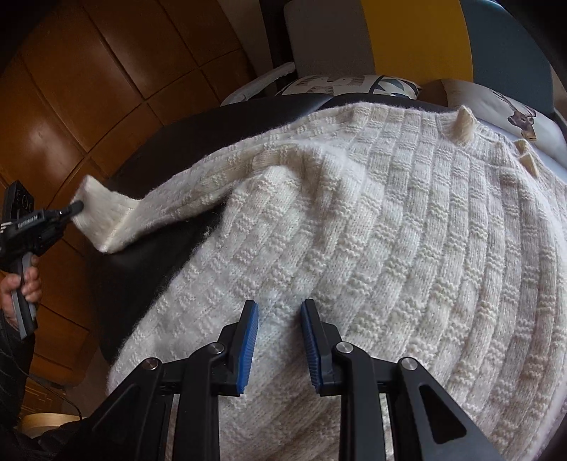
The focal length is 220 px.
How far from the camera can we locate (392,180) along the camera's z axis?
0.15 meters

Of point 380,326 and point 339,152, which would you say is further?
point 339,152

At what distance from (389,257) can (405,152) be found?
11.4 cm

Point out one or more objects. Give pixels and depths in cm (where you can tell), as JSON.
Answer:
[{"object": "table", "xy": [149, 262], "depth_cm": 21.3}, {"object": "sleeve cuff", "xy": [102, 216]}]

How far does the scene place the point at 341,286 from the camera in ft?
0.38

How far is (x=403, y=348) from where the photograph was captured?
0.09m

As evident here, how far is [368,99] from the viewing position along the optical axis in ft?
0.87

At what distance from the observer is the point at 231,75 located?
1.05 meters

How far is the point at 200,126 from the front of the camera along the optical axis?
0.47m

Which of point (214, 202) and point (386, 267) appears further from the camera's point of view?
point (214, 202)

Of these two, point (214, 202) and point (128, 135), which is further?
point (128, 135)

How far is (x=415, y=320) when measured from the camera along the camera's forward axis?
0.09 m

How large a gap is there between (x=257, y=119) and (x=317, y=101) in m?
0.12

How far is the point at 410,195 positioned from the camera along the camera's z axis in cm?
13.3

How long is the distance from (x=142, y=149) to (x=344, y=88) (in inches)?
29.69

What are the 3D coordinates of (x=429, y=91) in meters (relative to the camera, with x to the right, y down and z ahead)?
(0.519, -0.536, 0.464)

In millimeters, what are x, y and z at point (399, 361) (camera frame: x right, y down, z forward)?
(48, 45, 68)

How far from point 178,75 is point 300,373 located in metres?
1.33
